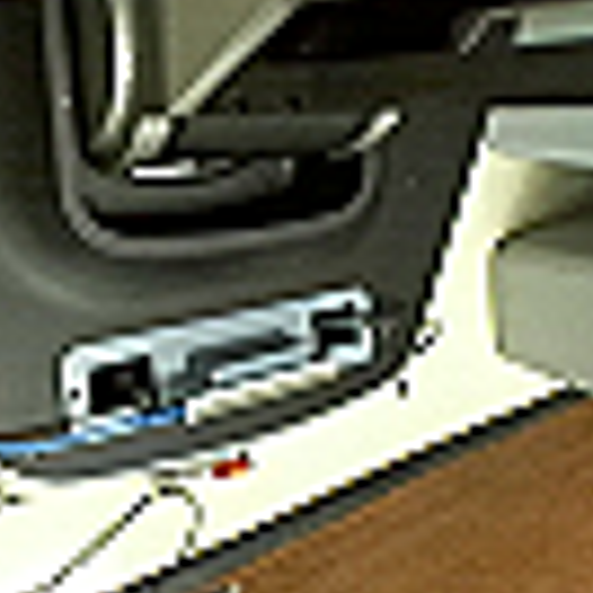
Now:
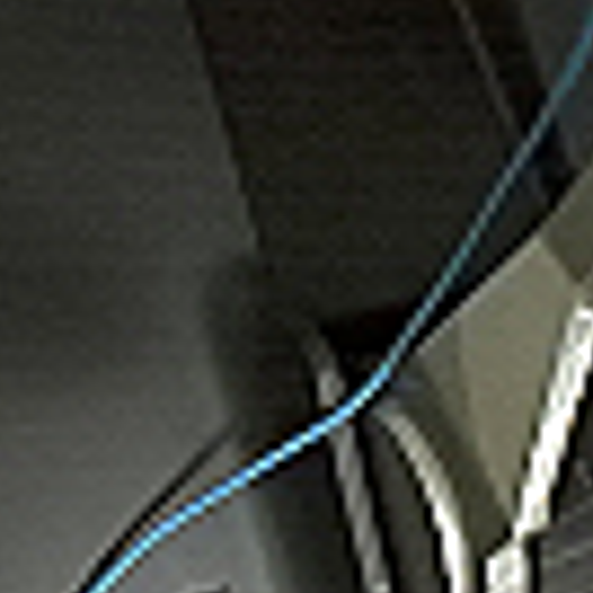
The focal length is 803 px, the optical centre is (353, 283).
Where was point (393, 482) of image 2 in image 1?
[86, 6]
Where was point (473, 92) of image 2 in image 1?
out of view
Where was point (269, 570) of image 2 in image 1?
out of view
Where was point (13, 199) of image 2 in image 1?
out of view
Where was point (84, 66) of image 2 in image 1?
out of view
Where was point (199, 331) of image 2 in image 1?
out of view
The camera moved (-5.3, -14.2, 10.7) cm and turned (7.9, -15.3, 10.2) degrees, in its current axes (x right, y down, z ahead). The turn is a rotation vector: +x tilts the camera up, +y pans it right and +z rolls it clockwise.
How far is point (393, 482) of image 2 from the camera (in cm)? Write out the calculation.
Same point in image 1: (86, 6)
Lens distortion: small
Without the rotation = (86, 6) rotated by (-7.9, 15.3, -10.2) degrees = (283, 165)
Shift in y = 165 - 482 = -317 px
Pixels from centre = 165 - 283 = -118 px
Depth = (focal length * move down - pixels from centre * move ahead) / shift = (803 * (-14.2) - (-118) * 10.7) / (-317) = (-11402.6 - (-1262.6)) / (-317) = -10140 / (-317) = 32.0 cm
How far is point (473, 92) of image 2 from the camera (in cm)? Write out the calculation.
Same point in image 1: out of view, so can't triangulate
Depth: about 48.4 cm
